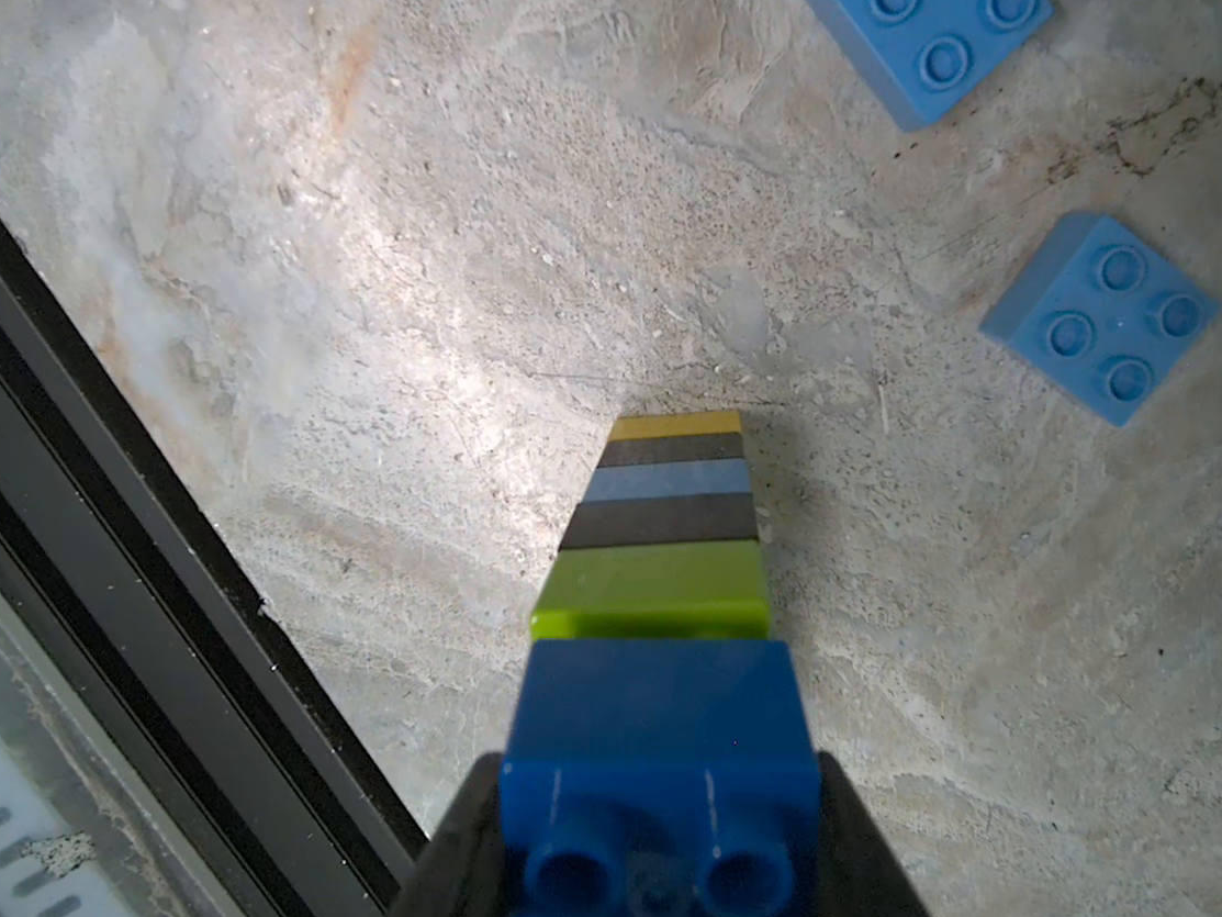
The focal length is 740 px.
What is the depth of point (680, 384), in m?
0.188
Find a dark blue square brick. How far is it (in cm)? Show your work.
Location: (658, 772)
Opposite edges: (504, 837), (816, 837)
Span in the image = 816 - 504 = 312 px
Actual span: about 2.8 cm
Depth = focal length * actual span / span in the image = 740 * 2.8 / 312 = 6.6 cm
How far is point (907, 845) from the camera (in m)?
0.214
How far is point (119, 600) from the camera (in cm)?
20.9
